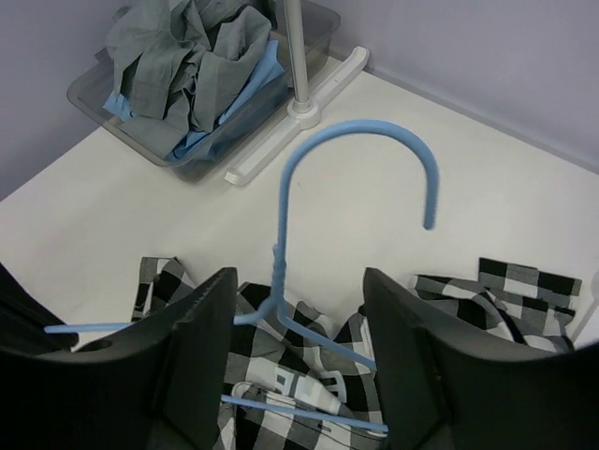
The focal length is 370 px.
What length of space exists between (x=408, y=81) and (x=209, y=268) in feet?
1.601

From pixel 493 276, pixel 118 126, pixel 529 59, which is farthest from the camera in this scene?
pixel 118 126

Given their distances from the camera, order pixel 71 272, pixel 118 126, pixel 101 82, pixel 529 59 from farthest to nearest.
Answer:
1. pixel 101 82
2. pixel 118 126
3. pixel 71 272
4. pixel 529 59

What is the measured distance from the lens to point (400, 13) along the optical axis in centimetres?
58.9

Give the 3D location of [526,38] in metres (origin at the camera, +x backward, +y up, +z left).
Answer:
(-0.490, 0.257, -0.302)

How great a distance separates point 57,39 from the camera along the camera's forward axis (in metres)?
0.599

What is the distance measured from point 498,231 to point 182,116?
49.5cm

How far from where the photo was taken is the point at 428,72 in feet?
2.088

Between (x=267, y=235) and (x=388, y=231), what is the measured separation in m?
0.177

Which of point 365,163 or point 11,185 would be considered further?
point 11,185

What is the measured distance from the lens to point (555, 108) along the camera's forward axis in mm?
531

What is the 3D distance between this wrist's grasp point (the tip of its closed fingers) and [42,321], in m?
0.157

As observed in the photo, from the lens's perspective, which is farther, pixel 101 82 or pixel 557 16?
pixel 101 82

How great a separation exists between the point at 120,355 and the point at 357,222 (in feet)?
1.597

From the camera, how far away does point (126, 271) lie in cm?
54.0

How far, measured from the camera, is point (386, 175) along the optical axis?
1.881ft

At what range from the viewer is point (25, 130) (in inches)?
25.11

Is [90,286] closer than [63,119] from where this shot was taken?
Yes

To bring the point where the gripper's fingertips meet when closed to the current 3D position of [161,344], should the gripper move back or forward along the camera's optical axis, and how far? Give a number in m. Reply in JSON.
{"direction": "back", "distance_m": 0.073}

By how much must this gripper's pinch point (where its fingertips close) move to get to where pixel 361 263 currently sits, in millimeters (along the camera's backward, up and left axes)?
(-357, -29, -82)

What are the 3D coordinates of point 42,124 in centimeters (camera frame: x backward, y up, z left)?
(-65.1, 18.8, 46.9)

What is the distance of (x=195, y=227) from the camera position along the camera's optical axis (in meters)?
0.564

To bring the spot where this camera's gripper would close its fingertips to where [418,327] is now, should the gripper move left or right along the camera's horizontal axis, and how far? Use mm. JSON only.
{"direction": "right", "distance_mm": 29}

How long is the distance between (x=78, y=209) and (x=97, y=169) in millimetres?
85

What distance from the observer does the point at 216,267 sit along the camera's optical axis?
0.527 metres

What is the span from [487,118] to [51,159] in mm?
798

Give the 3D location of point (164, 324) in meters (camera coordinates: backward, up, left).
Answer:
(-0.089, -0.023, 0.034)
